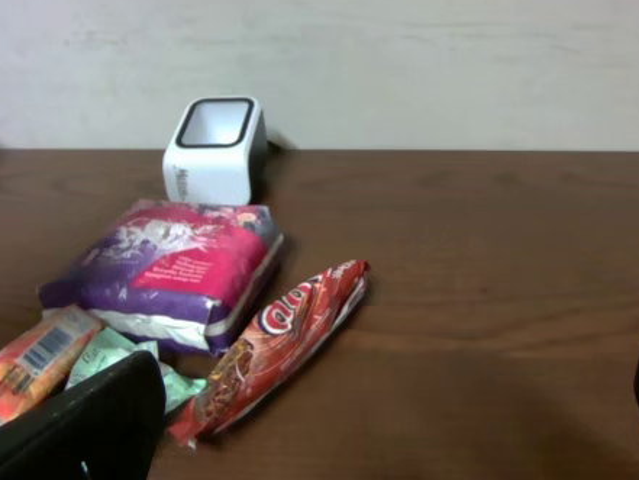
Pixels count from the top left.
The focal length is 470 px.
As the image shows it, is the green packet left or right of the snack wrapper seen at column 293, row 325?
Left
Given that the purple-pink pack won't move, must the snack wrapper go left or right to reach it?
Left
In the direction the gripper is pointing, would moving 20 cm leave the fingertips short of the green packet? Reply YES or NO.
NO
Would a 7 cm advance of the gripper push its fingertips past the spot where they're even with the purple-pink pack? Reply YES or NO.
NO
